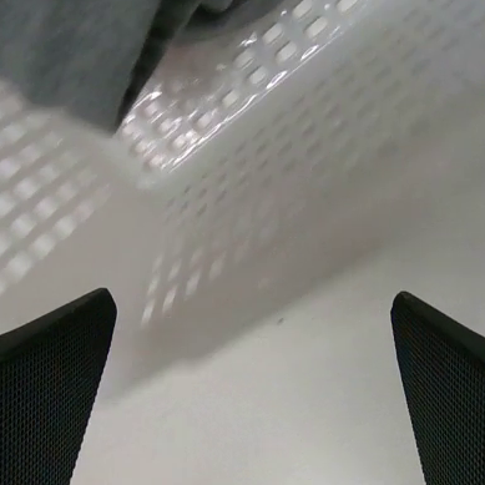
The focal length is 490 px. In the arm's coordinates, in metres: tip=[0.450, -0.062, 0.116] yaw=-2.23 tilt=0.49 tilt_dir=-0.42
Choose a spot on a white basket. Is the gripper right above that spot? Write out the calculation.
White basket: pixel (372, 102)
Where the gripper would land: (285, 199)
Error right in the picture ≈ 0.038 m
Error up in the picture ≈ 0.047 m
Picture right, in the arm's axes = (cos(yaw), sin(yaw)) = (cos(-2.23), sin(-2.23)) = (-0.612, -0.790)
Picture up, in the arm's axes = (-sin(yaw), cos(yaw)) = (0.790, -0.612)
Move = error right * picture right + error up * picture up = 0.038 * (-0.612, -0.790) + 0.047 * (0.790, -0.612) = (0.014, -0.059) m
Target = tip + move = (0.450, -0.062) + (0.014, -0.059) = (0.464, -0.121) m
Distance to move = sqrt(0.014^2 + (-0.059)^2) = 0.061 m
Lined up (within 0.02 m)? 0.061 >= 0.02, so no
